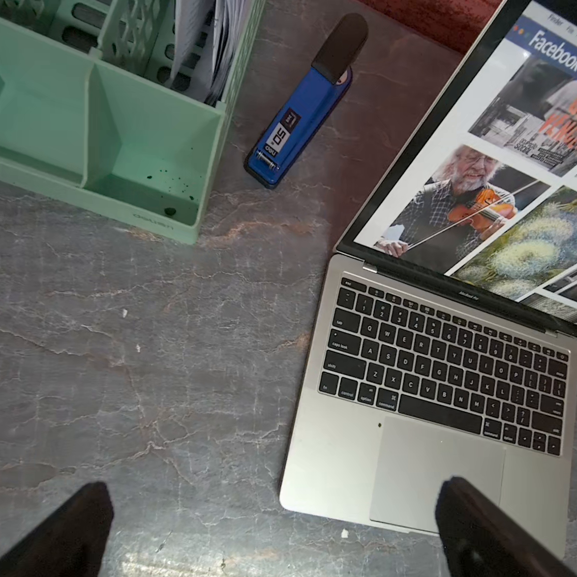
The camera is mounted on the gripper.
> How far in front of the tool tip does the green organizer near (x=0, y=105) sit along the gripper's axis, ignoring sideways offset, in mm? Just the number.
223
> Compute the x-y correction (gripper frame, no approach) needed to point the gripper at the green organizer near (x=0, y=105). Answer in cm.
20.0 left, 9.5 up
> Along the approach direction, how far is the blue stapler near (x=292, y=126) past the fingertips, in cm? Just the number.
25.9
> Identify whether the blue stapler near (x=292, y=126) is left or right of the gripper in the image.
right
